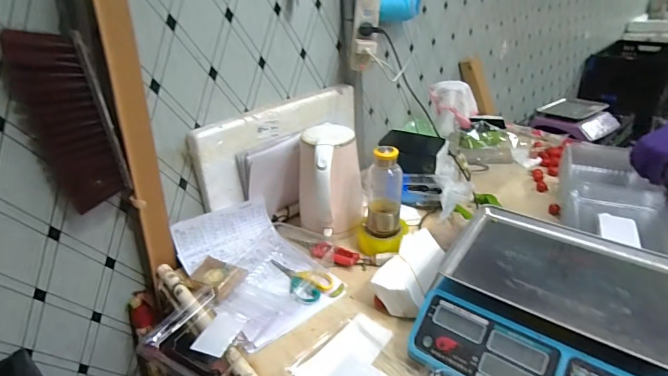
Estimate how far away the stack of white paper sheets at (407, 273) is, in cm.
71.7
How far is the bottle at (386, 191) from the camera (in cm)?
79.9
